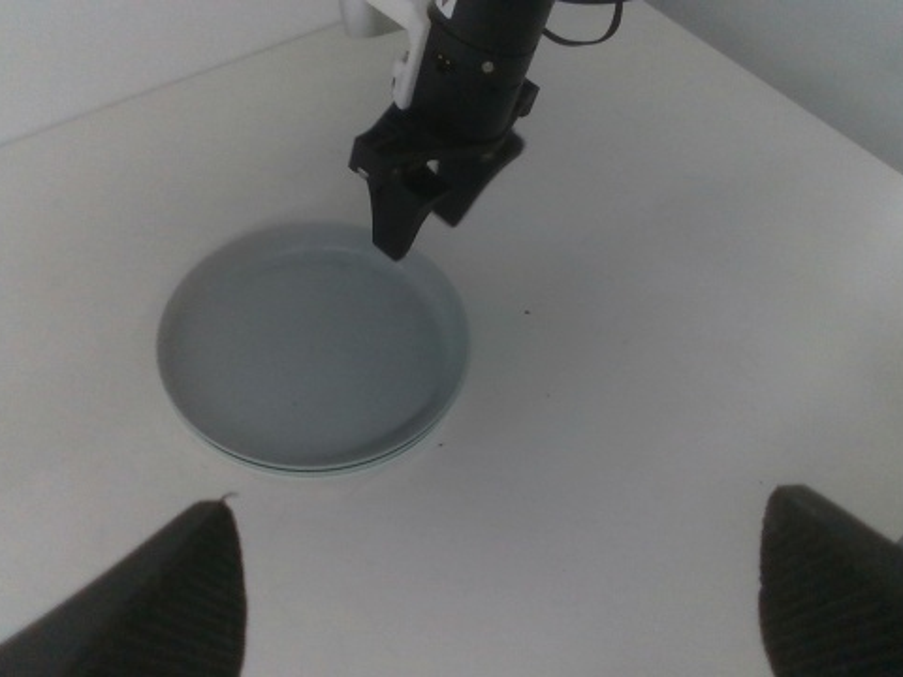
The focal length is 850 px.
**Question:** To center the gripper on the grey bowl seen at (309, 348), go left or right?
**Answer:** It's left for the grey bowl seen at (309, 348).

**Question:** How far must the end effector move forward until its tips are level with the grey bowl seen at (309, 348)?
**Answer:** Approx. 0.401 meters.

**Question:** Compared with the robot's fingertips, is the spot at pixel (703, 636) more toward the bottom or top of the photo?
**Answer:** The spot at pixel (703, 636) is closer to the bottom edge than the robot's fingertips.

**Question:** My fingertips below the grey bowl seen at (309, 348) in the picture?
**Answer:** Yes.

